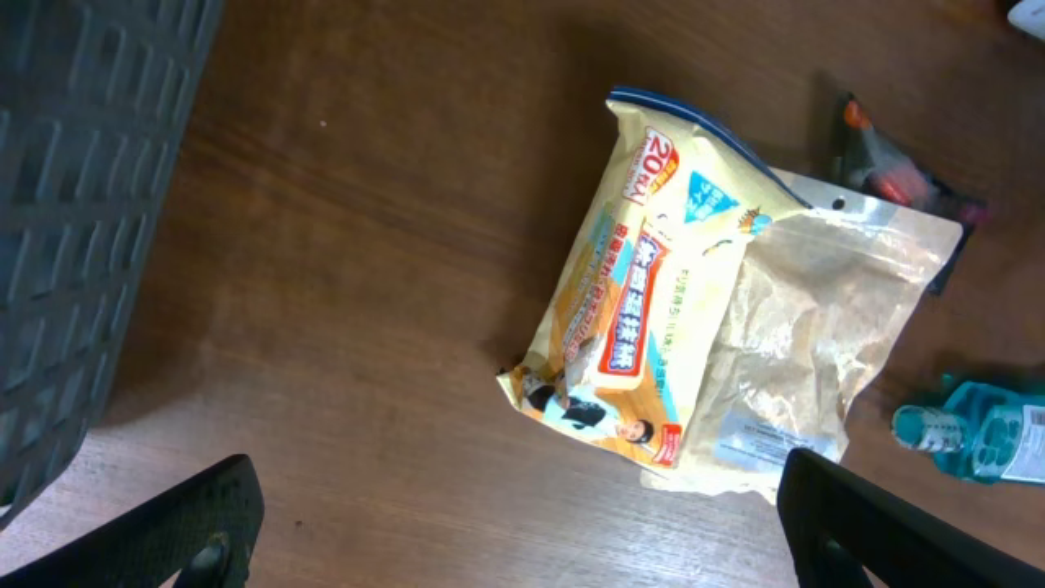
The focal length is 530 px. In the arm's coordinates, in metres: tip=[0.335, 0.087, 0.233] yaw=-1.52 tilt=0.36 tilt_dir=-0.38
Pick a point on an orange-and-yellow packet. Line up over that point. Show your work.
Orange-and-yellow packet: at (604, 383)
Going straight down, the gripper lands at: (463, 297)
Error right in the picture ~ 0.077 m
Error up in the picture ~ -0.041 m
Picture right, in the arm's axes = (cos(yaw), sin(yaw)) = (cos(-1.52), sin(-1.52)) = (0.051, -0.999)
Picture up, in the arm's axes = (-sin(yaw), cos(yaw)) = (0.999, 0.051)
Move = error right * picture right + error up * picture up = 0.077 * (0.051, -0.999) + (-0.041) * (0.999, 0.051) = (-0.037, -0.079) m
Target = tip + move = (0.335, 0.087) + (-0.037, -0.079) = (0.298, 0.008) m
Length of the move = sqrt((-0.037)**2 + (-0.079)**2) = 0.087 m
Already lined up (within 0.02 m)? 0.087 >= 0.02, so no
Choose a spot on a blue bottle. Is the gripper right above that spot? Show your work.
Blue bottle: at (982, 435)
Going straight down, the gripper lands at: (463, 297)
Error right in the picture ~ 0.345 m
Error up in the picture ~ -0.090 m
Picture right, in the arm's axes = (cos(yaw), sin(yaw)) = (cos(-1.52), sin(-1.52)) = (0.051, -0.999)
Picture up, in the arm's axes = (-sin(yaw), cos(yaw)) = (0.999, 0.051)
Move = error right * picture right + error up * picture up = 0.345 * (0.051, -0.999) + (-0.090) * (0.999, 0.051) = (-0.072, -0.349) m
Target = tip + move = (0.335, 0.087) + (-0.072, -0.349) = (0.263, -0.262) m
Length of the move = sqrt((-0.072)**2 + (-0.349)**2) = 0.356 m
Lined up (within 0.02 m)? 0.356 >= 0.02, so no
